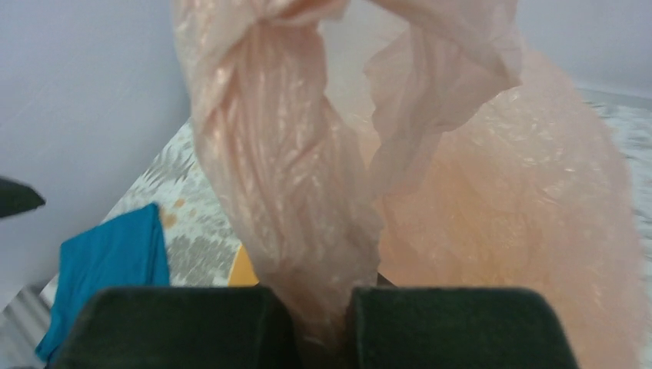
From the camera's point of view, which is nearer: the point at [152, 166] or the point at [284, 338]? Tell me briefly. Answer: Should be the point at [284, 338].
From the camera's point of view, which is nearer: the point at [133, 54] or the point at [271, 191]? Tell me briefly. Answer: Should be the point at [271, 191].
Give the depth of the point at [154, 37] relative to the camera. Tell me briefly. Answer: 26.6 in or so.
How far from the camera would you say the point at [102, 29] is? Answer in a sentence. Answer: Its depth is about 23.6 in.
Estimate depth: the point at [180, 178]. Tell me briefly. Answer: Roughly 26.1 in from the viewpoint.
need distance the point at [102, 29] to the point at [152, 166]
Tell me briefly. Answer: Looks like 10.5 in.
how far away is the point at [180, 178] from the point at [133, 54]
Tell me briefly. Answer: 10.4 in or so.
